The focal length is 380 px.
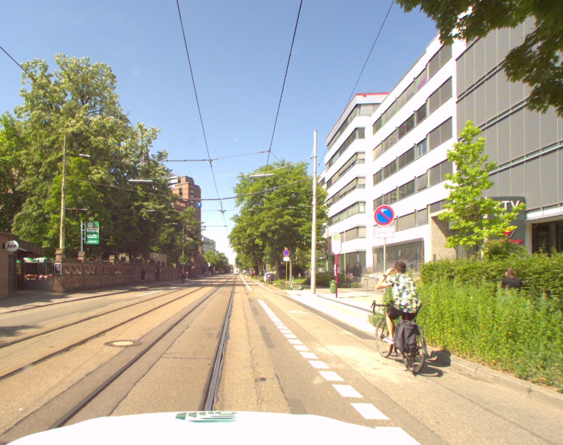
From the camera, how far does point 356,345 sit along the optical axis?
26.7 ft

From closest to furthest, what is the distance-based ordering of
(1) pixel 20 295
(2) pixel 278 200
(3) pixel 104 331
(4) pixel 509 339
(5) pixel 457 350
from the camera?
(4) pixel 509 339, (5) pixel 457 350, (3) pixel 104 331, (1) pixel 20 295, (2) pixel 278 200

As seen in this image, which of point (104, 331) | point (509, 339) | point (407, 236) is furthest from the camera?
point (407, 236)

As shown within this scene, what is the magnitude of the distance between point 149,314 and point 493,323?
9406 millimetres

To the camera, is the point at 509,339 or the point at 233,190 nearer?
the point at 509,339

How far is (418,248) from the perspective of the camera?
3861cm

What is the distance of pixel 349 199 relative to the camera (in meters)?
54.5

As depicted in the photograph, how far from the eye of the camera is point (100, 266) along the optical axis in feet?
94.9

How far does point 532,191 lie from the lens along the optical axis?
80.2ft

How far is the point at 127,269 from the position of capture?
37.1m

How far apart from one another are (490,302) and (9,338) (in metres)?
9.77

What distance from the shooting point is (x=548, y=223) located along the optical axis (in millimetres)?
26104

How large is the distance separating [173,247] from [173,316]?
5950 centimetres

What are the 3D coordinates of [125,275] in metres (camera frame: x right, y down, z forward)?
(-15.81, 5.15, 35.71)

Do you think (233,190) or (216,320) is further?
(233,190)

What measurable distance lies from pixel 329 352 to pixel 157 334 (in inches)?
155

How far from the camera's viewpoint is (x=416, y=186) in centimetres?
3977

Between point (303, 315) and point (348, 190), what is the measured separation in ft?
142

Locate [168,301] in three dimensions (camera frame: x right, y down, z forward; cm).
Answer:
(-550, 373, 1734)

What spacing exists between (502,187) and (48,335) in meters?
26.9

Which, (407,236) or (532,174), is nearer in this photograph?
(532,174)

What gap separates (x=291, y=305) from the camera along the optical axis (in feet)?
56.0

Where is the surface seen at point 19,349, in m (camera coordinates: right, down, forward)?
(-5.04, 2.38, 6.26)
